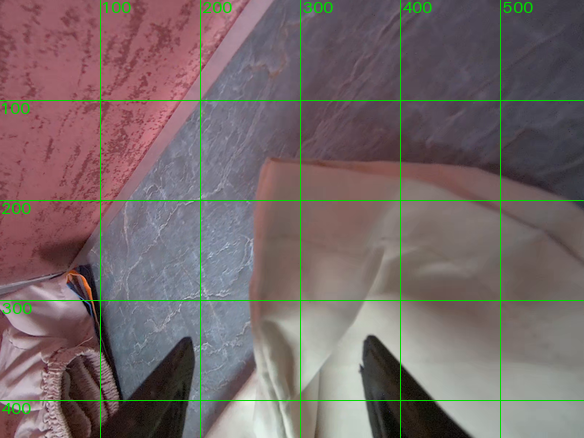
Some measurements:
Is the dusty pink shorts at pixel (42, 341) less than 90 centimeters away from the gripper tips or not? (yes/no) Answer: Yes
